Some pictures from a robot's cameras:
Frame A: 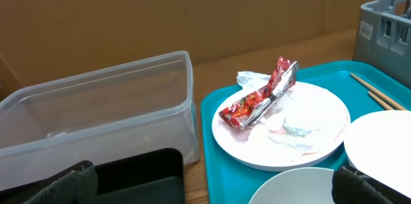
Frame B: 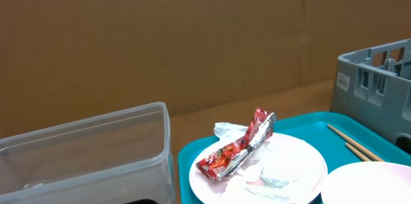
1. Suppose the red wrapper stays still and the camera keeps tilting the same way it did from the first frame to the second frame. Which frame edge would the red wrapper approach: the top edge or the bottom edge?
the bottom edge
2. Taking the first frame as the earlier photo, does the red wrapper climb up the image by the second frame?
no
